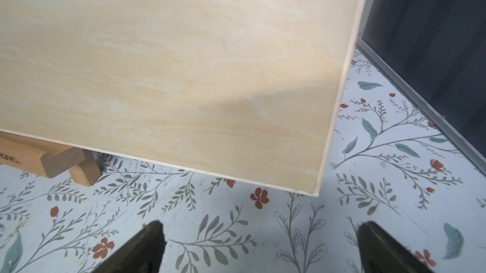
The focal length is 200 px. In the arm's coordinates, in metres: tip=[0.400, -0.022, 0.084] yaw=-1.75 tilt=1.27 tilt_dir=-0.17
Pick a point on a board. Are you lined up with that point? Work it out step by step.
Board: at (169, 54)
Where the gripper would land, going straight down: (266, 269)
Gap right in the picture ~ -0.054 m
Gap up in the picture ~ 0.070 m
Picture right, in the arm's axes = (cos(yaw), sin(yaw)) = (cos(-1.75), sin(-1.75)) = (-0.178, -0.984)
Picture up, in the arm's axes = (-sin(yaw), cos(yaw)) = (0.984, -0.178)
Move = gap right * picture right + gap up * picture up = -0.054 * (-0.178, -0.984) + 0.070 * (0.984, -0.178) = (0.078, 0.041) m
Goal = tip + move = (0.400, -0.022) + (0.078, 0.041) = (0.478, 0.019) m
Length of the move = sqrt(0.078**2 + 0.041**2) = 0.088 m
Lined up (within 0.02 m)? 0.088 >= 0.02, so no
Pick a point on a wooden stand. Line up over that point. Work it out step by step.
Wooden stand: at (40, 157)
Where the gripper would land, going straight down: (266, 269)
Gap right in the picture ~ -0.162 m
Gap up in the picture ~ 0.050 m
Picture right, in the arm's axes = (cos(yaw), sin(yaw)) = (cos(-1.75), sin(-1.75)) = (-0.178, -0.984)
Picture up, in the arm's axes = (-sin(yaw), cos(yaw)) = (0.984, -0.178)
Move = gap right * picture right + gap up * picture up = -0.162 * (-0.178, -0.984) + 0.050 * (0.984, -0.178) = (0.078, 0.151) m
Goal = tip + move = (0.400, -0.022) + (0.078, 0.151) = (0.478, 0.129) m
Length of the move = sqrt(0.078**2 + 0.151**2) = 0.170 m
Lined up before the move (within 0.02 m)? 0.170 >= 0.02, so no
